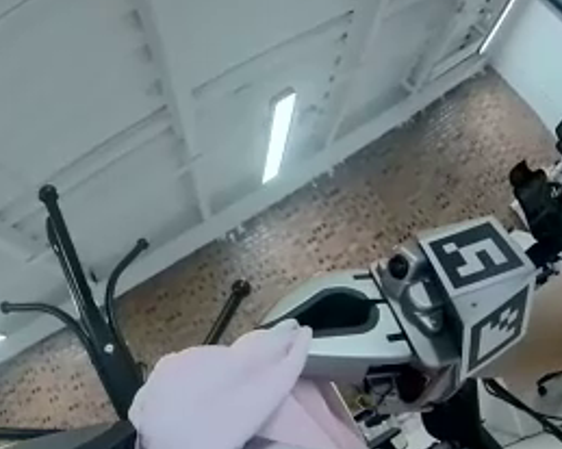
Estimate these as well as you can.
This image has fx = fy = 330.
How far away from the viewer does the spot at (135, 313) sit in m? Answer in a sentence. In camera coordinates, the spot at (135, 313) has a depth of 3.02 meters.
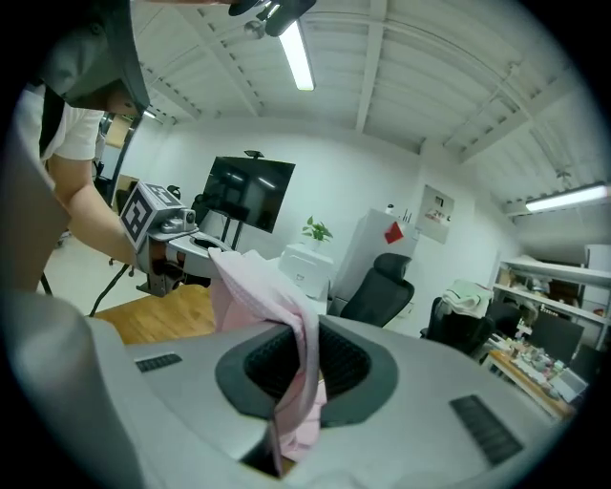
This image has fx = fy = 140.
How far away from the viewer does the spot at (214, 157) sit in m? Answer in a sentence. In camera coordinates, the spot at (214, 157) has a depth of 2.03 meters.
